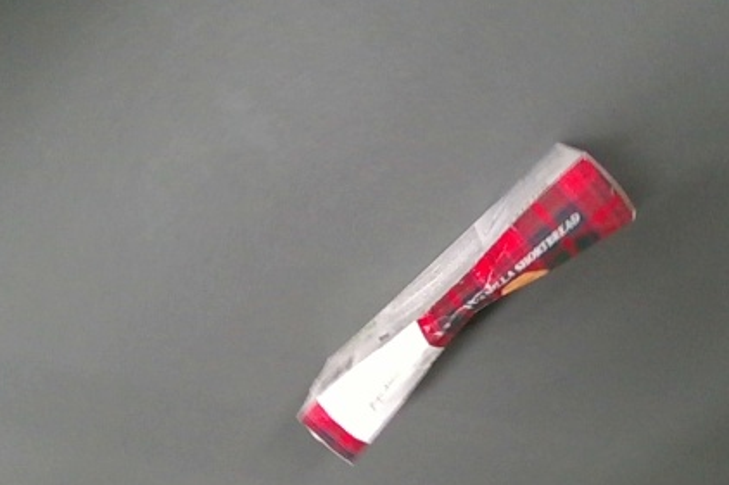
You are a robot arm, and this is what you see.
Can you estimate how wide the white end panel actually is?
33 mm

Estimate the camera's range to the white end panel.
358 mm

